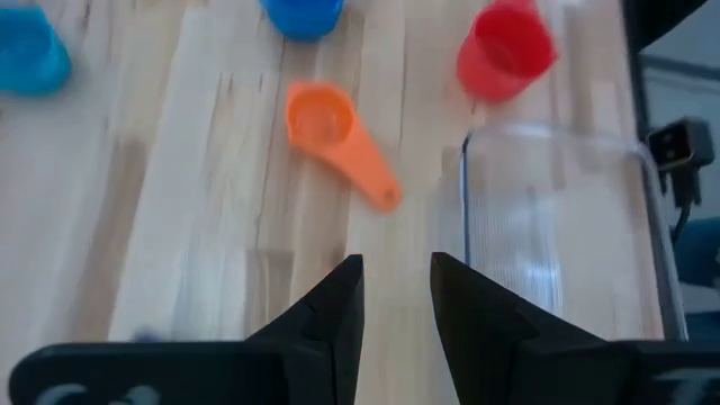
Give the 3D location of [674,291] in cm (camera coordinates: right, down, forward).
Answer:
(31.7, 8.7, 36.7)

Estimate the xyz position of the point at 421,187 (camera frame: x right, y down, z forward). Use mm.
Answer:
(55, -18, 346)

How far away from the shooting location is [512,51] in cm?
38.2

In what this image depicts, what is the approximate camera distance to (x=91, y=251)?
0.284 m

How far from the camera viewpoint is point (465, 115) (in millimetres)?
374

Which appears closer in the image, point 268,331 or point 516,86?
point 268,331

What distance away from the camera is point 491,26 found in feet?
1.213

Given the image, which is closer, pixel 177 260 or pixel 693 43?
pixel 177 260

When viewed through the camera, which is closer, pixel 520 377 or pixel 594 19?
pixel 520 377

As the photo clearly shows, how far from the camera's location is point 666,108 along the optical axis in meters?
1.538

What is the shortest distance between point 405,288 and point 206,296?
6.52 inches

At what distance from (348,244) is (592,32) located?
1.292 ft

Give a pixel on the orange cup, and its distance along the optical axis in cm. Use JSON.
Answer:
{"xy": [332, 128], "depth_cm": 33.2}

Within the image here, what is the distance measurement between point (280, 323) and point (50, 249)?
313 millimetres

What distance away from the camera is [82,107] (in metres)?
0.309

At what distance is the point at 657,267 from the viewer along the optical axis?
1.219ft

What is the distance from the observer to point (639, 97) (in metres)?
0.420

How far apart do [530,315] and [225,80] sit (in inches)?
13.50
